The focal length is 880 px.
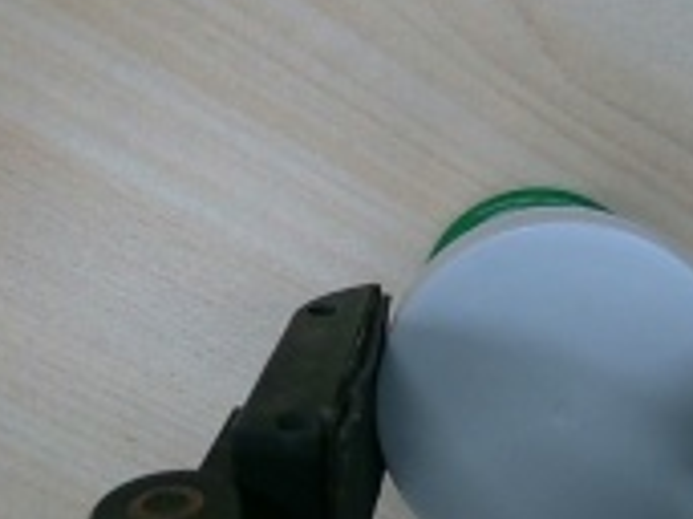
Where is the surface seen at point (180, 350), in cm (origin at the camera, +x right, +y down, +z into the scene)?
(-2.8, 1.6, 15.6)

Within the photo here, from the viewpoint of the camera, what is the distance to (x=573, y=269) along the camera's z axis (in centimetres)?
8.5

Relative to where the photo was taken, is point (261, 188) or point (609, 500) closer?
point (609, 500)

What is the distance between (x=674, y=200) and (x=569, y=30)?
32 millimetres

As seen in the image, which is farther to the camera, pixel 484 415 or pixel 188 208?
pixel 188 208

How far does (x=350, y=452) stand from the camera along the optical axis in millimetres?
78

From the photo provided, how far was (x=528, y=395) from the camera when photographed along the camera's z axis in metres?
0.087

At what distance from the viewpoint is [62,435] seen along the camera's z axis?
0.162m

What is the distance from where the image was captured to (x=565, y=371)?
3.37 inches

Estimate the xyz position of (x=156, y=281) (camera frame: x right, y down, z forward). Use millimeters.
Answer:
(-31, 4, 155)

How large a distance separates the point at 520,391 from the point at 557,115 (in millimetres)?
66

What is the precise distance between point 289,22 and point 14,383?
7.9 centimetres

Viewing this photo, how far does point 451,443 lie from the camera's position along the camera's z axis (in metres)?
0.089

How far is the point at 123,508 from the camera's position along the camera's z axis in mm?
70

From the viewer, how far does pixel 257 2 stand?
14.5 cm

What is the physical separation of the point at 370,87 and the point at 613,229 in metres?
0.067

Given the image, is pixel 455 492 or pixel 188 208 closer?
pixel 455 492
